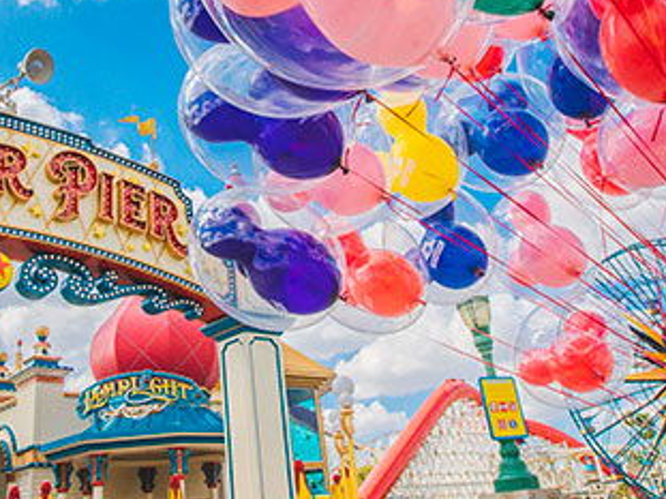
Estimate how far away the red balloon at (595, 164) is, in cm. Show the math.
Opposite edges: (579, 129), (612, 196)
True size ≈ 36.2 cm
Size in pixels = √((612 - 579)² + (196 - 129)²) = 75 px
Focal length ≈ 690 px
Distance = focal length · true size / size in pixels = 690 · 36.2 / 75 = 333.0 cm
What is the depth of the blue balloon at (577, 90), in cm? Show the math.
Opposite edges: (548, 67), (603, 115)
True size ≈ 31.3 cm
Size in pixels = √((603 - 548)² + (115 - 67)²) = 73 px
Distance = focal length · true size / size in pixels = 690 · 31.3 / 73 = 295.8 cm
